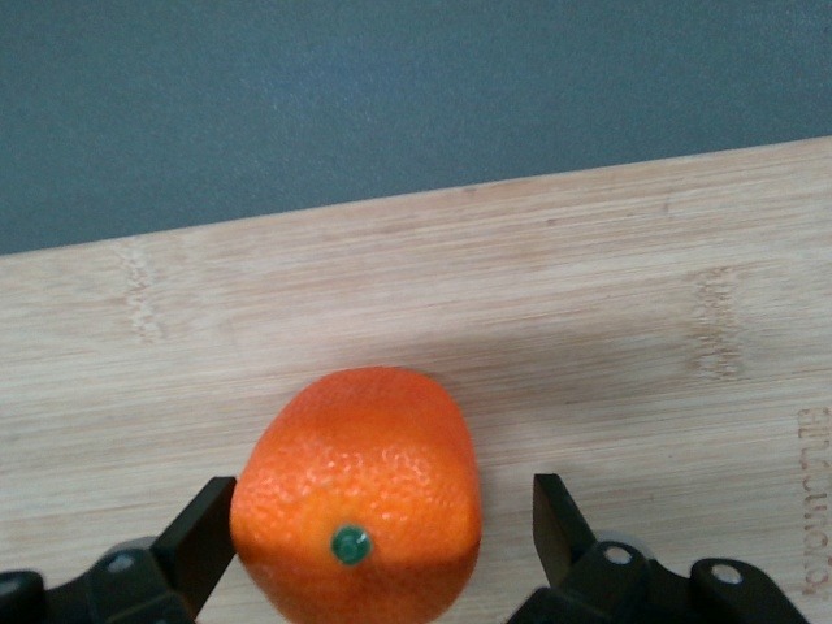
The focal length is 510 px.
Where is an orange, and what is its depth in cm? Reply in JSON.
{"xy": [356, 519], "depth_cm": 11.0}
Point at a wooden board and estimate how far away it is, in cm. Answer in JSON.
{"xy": [622, 324], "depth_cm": 16.1}
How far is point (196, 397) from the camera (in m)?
0.17
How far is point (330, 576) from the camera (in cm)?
11.2
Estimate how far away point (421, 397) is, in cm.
13.6
